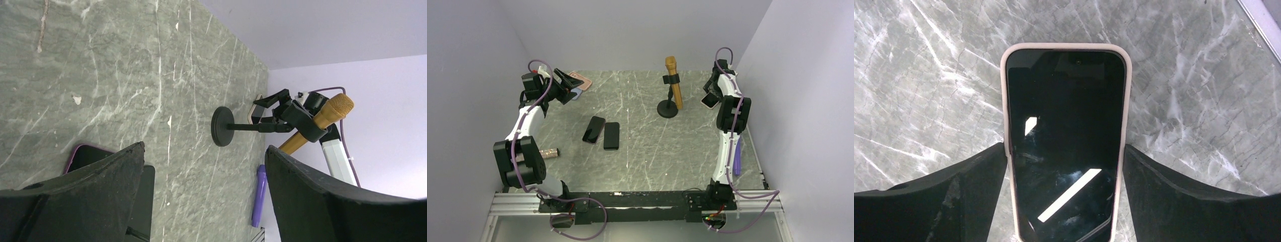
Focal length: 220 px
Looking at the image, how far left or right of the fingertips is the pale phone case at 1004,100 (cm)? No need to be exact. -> left by 4
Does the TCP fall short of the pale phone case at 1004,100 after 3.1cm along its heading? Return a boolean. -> false
